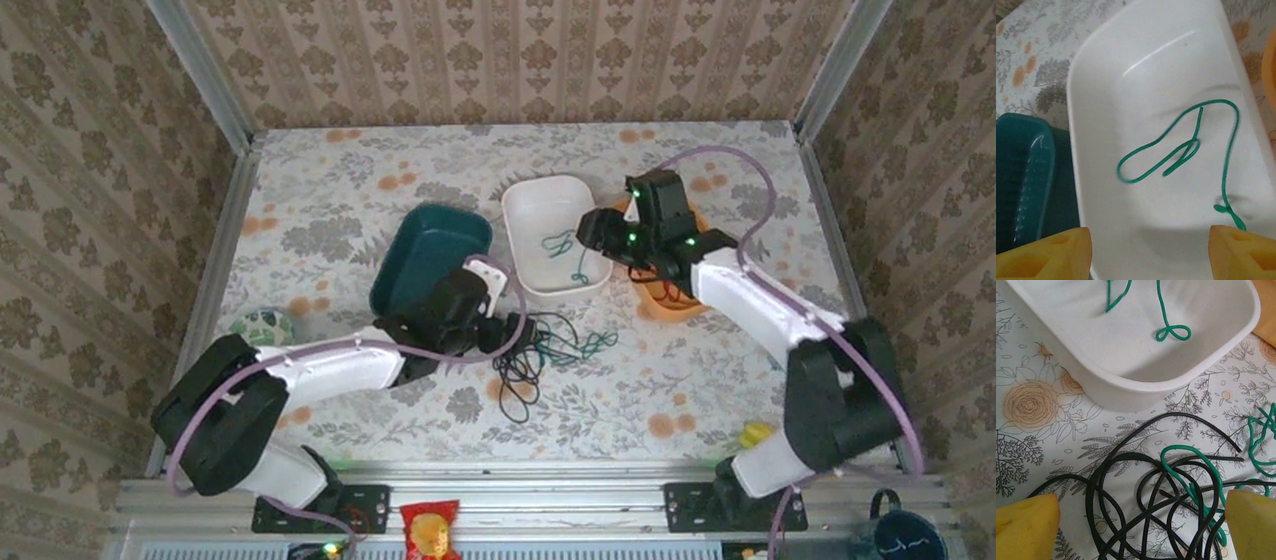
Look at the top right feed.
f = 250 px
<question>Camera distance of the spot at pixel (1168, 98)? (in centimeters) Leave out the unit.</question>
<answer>25.9</answer>
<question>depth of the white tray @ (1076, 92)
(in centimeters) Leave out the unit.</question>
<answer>26.0</answer>
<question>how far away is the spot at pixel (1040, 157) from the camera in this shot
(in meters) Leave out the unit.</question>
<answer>0.383</answer>
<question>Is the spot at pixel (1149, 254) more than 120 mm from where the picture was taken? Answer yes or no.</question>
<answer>yes</answer>
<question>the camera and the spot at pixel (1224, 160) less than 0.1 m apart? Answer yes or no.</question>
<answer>no</answer>
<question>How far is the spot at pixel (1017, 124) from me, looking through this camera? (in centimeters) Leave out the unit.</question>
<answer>34.3</answer>
